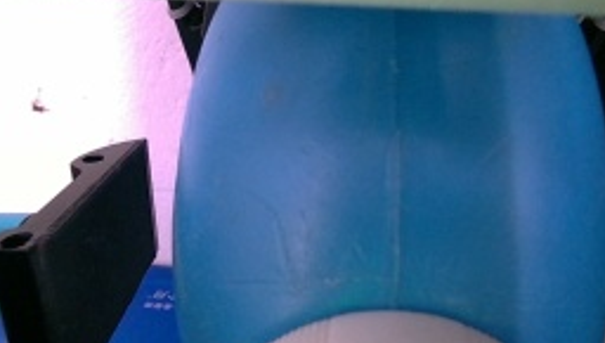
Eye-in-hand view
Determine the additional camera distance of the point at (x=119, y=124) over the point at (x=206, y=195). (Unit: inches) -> 7.8 inches.
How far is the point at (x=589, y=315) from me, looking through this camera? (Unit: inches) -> Approximately 2.4 inches.
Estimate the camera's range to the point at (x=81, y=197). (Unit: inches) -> The point at (x=81, y=197) sits about 3.1 inches away.
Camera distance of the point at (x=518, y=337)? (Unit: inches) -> I'd estimate 2.2 inches.
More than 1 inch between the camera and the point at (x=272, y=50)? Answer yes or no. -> Yes.
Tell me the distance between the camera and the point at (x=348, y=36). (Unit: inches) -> It's 2.3 inches away.
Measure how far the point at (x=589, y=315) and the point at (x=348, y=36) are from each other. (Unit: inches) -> Close to 1.7 inches.
